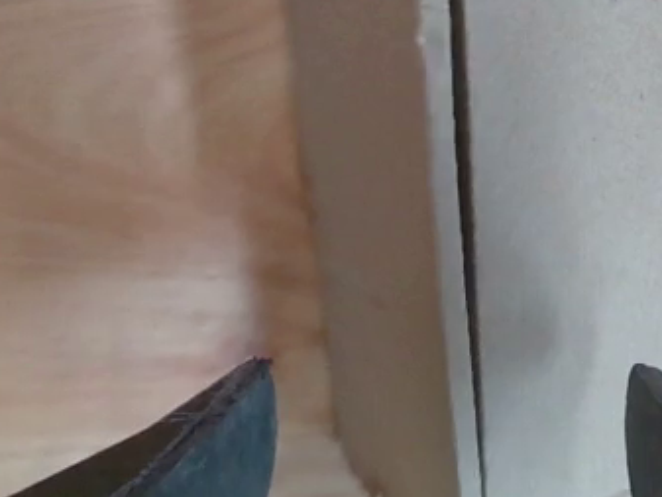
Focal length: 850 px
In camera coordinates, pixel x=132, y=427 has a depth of 194 millimetres.
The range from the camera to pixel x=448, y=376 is 147 millimetres.
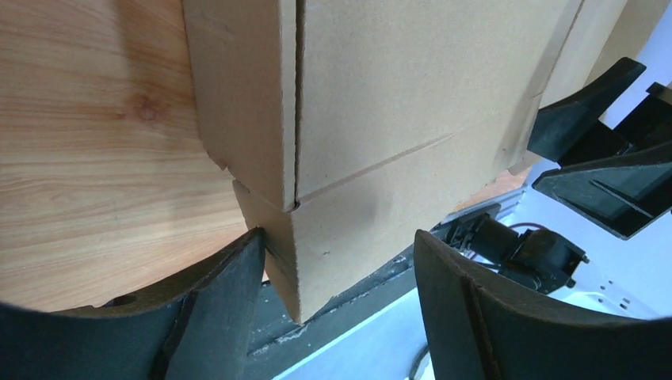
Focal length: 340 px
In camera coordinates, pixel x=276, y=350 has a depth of 281 millimetres.
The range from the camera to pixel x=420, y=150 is 161 millimetres.
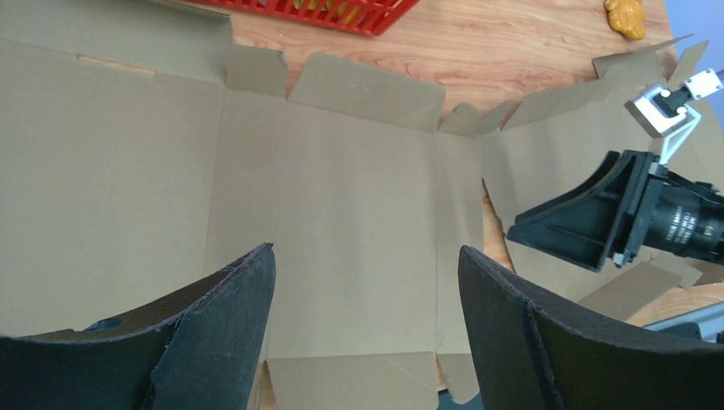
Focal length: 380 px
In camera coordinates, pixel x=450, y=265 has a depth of 434 millimetres.
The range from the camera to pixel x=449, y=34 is 492 millimetres.
